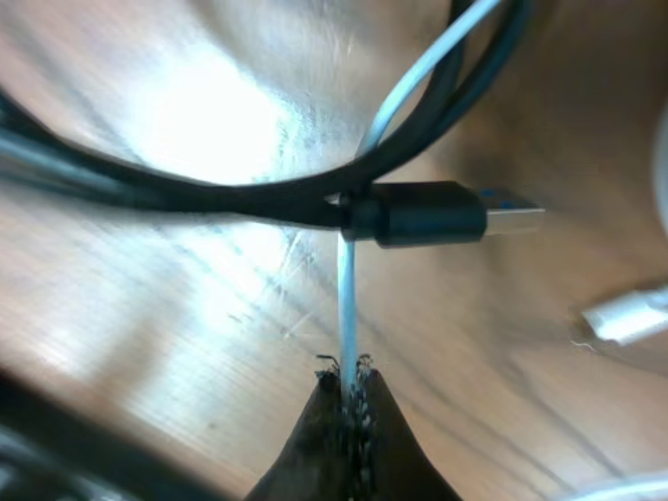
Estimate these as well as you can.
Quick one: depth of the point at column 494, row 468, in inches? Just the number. 7.6
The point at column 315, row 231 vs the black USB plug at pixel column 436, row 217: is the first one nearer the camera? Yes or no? No.
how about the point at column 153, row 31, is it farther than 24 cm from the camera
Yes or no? No.
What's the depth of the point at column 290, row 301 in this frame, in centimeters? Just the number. 16.3
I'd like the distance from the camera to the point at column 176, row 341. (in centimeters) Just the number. 18.2
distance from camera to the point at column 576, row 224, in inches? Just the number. 5.3
